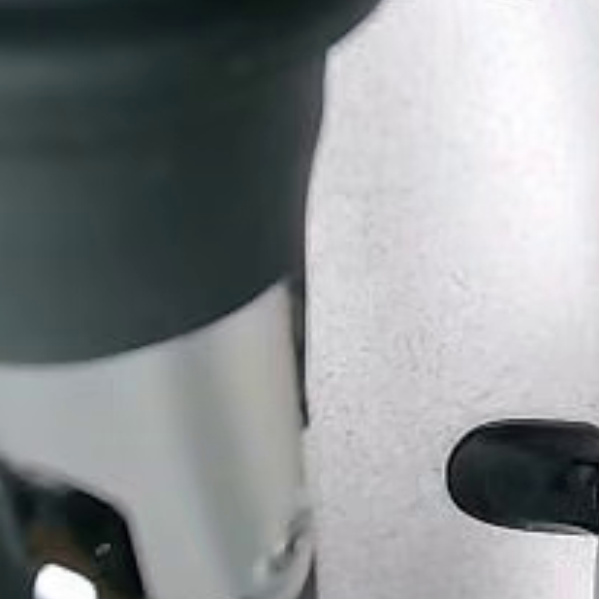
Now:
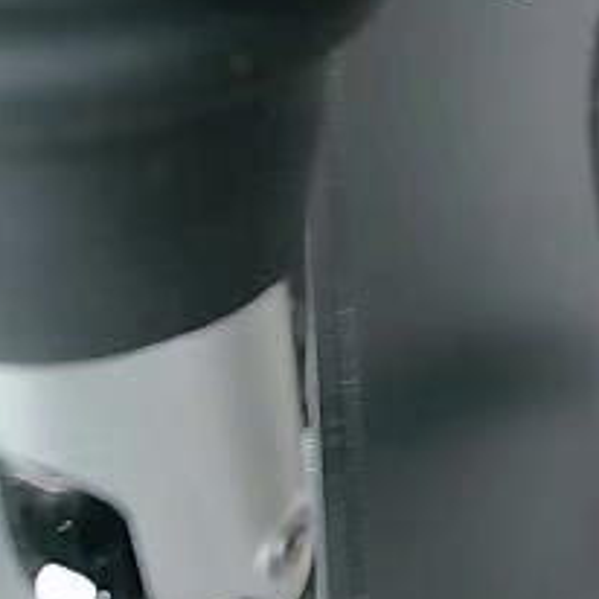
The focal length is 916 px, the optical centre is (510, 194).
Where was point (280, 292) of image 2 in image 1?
on the gripper
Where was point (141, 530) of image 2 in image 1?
on the gripper
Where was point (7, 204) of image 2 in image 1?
on the gripper
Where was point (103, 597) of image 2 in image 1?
on the gripper
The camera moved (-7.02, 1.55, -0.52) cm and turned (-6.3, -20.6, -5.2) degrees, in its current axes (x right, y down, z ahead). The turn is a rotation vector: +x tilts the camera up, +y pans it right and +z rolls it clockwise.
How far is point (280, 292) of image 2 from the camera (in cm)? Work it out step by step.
In image 1: it moves with the camera, so can't triangulate
Estimated depth ~ 7.8 cm
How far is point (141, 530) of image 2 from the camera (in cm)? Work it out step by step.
In image 1: it moves with the camera, so can't triangulate
Estimated depth ~ 8.0 cm
